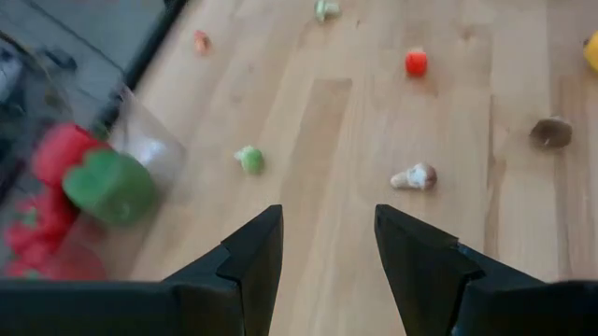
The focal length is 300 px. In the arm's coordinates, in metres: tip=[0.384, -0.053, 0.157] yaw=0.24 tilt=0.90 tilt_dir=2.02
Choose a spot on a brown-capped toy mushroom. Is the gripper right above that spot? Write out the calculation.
Brown-capped toy mushroom: at (551, 133)
Going straight down, the gripper lands at: (366, 291)
Error right in the picture ≈ 0.163 m
Error up in the picture ≈ 0.108 m
Picture right, in the arm's axes = (cos(yaw), sin(yaw)) = (cos(0.24), sin(0.24)) = (0.971, 0.238)
Picture up, in the arm's axes = (-sin(yaw), cos(yaw)) = (-0.238, 0.971)
Move = error right × picture right + error up × picture up = 0.163 × (0.971, 0.238) + 0.108 × (-0.238, 0.971) = (0.133, 0.144) m
Goal = tip + move = (0.384, -0.053) + (0.133, 0.144) = (0.517, 0.091) m
Distance to move = √(0.133² + 0.144²) = 0.196 m
Lined up (within 0.02 m)? 0.196 ≥ 0.02, so no
